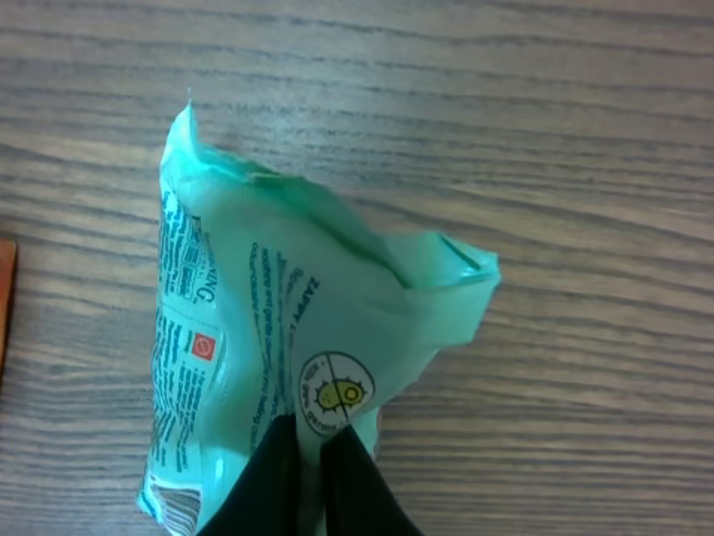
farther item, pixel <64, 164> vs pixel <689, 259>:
Pixel <689, 259>.
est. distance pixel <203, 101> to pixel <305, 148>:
35 mm.
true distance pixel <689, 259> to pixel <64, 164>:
212 mm.
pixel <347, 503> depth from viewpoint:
62 mm.
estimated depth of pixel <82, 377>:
149 mm.
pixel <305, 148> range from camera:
152 mm.
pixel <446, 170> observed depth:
160 mm.
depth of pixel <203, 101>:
146 mm.
